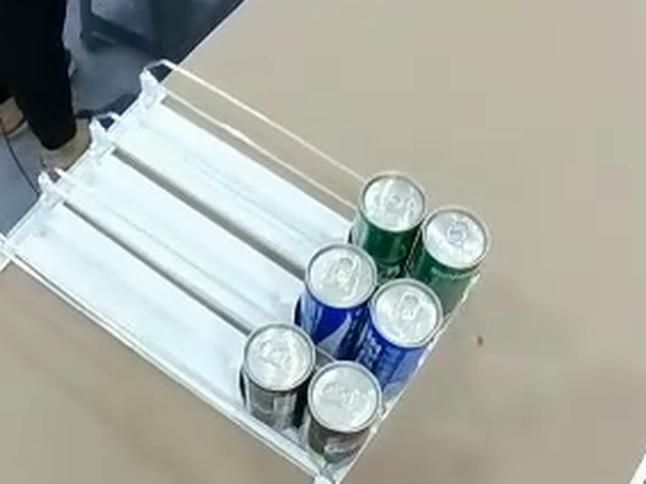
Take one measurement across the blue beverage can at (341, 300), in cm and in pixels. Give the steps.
Real size: about 4.5 cm
Opposite edges: (305, 289), (366, 309)
Size in pixels = sqrt((366 - 305)^2 + (309 - 289)^2) = 64 px
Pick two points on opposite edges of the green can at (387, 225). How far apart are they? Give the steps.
Real size: about 4.7 cm
Opposite edges: (358, 216), (416, 235)
Size in pixels = sqrt((416 - 358)^2 + (235 - 216)^2) = 61 px
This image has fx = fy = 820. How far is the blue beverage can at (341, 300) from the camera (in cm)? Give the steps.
Distance = focal length * real size / size in pixels = 820 * 4.5 / 64 = 57.7 cm
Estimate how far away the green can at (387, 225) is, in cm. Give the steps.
Distance = focal length * real size / size in pixels = 820 * 4.7 / 61 = 63.2 cm
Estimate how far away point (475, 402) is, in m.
0.691
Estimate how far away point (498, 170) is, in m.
0.786
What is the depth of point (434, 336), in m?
0.564
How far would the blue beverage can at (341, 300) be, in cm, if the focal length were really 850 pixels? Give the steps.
Distance = focal length * real size / size in pixels = 850 * 4.5 / 64 = 59.8 cm
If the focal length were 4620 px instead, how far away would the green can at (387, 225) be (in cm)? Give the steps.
Distance = focal length * real size / size in pixels = 4620 * 4.7 / 61 = 356.0 cm
